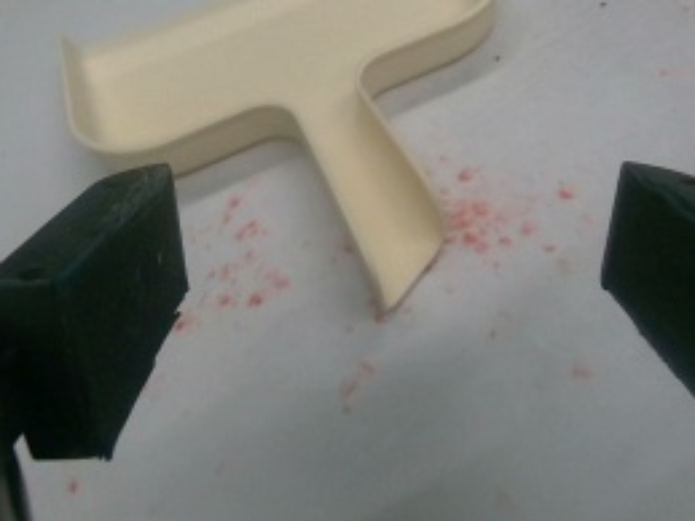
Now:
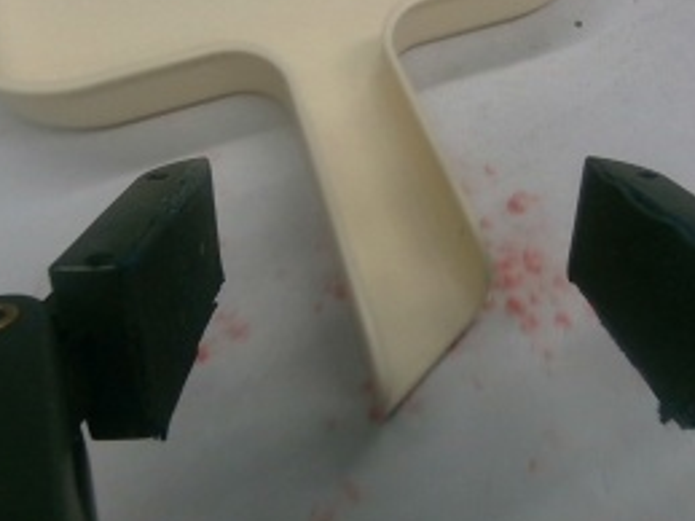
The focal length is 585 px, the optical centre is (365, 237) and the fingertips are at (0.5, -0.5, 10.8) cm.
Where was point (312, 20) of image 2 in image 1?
[313, 85]
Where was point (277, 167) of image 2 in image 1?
[298, 181]
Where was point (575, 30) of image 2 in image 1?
[495, 63]
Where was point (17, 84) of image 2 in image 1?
[120, 147]
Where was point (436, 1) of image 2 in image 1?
[390, 55]
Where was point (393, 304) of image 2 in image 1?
[385, 249]
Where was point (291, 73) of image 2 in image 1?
[300, 116]
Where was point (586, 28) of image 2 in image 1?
[503, 60]
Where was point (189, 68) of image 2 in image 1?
[234, 122]
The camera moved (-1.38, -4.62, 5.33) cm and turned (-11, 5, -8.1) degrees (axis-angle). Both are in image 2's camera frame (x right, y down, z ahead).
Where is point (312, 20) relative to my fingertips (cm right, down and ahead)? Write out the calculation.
Same point in image 1: (313, 85)
Lens distortion: small
Without the rotation = (313, 85) rotated by (11, -5, 8.1) degrees = (288, -55)
Shift in y = -55 − 20 = -75 px
Pixels from centre = -55 − 237 = -292 px
Depth = (focal length × move down − pixels from centre × move ahead) ÷ shift = (585 × (-4.62) − (-292) × 5.33) ÷ (-75) = (-2702.7 − (-1556.36)) ÷ (-75) = -1146.34 ÷ (-75) = 15.3 cm
Right of the camera = (x − centre x) × depth ÷ focal length = (312 − 365) × 15.3 ÷ 585 = -1.4 cm
Down from the camera = (y − centre y) × depth ÷ focal length = (20 − 237) × 15.3 ÷ 585 = -5.7 cm
From the fingertips = (right, down, depth) − fingertips = (-1.4, -5.7, 15.3) − (0.5, -0.5, 10.8) = (-1.9, -5.2, 4.5) cm
Would closing now pinch that exact spot? no
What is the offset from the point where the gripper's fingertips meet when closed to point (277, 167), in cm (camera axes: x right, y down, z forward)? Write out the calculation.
Same point in image 1: (298, 181)
Lens distortion: small
Without the rotation = (298, 181) rotated by (11, -5, 8.1) degrees = (259, 49)
Shift in y = 49 − 167 = -118 px
Pixels from centre = 49 − 237 = -188 px
Depth = (focal length × move down − pixels from centre × move ahead) ÷ shift = (585 × (-4.62) − (-188) × 5.33) ÷ (-118) = (-2702.7 − (-1002.04)) ÷ (-118) = -1700.66 ÷ (-118) = 14.4 cm
Right of the camera = (x − centre x) × depth ÷ focal length = (277 − 365) × 14.4 ÷ 585 = -2.2 cm
Down from the camera = (y − centre y) × depth ÷ focal length = (167 − 237) × 14.4 ÷ 585 = -1.7 cm
From the fingertips = (right, down, depth) − fingertips = (-2.2, -1.7, 14.4) − (0.5, -0.5, 10.8) = (-2.7, -1.2, 3.6) cm
Would closing now pinch that exact spot? no
